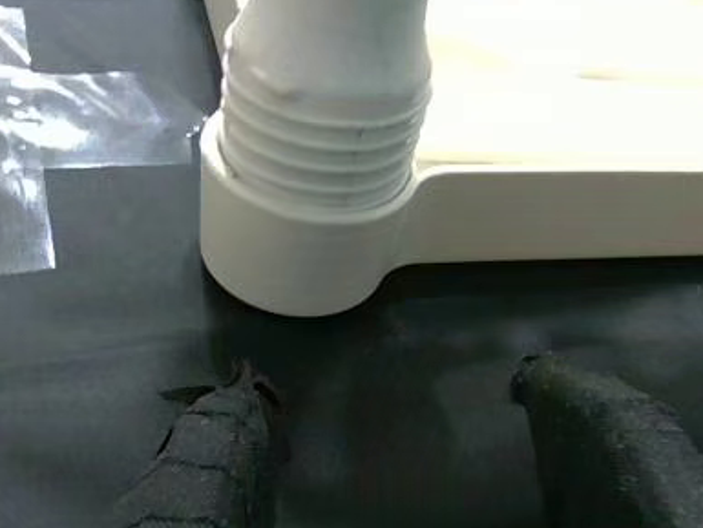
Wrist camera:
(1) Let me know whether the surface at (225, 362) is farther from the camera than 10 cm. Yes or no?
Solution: yes
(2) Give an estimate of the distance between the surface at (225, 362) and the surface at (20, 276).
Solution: Around 5.1 cm.
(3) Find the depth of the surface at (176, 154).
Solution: Close to 21.6 cm.
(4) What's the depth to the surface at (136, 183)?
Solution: Approximately 20.2 cm.
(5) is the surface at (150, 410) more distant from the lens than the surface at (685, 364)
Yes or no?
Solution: no
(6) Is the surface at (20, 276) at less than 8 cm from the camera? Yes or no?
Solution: no
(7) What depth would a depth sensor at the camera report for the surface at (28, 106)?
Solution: It's 21.9 cm away.
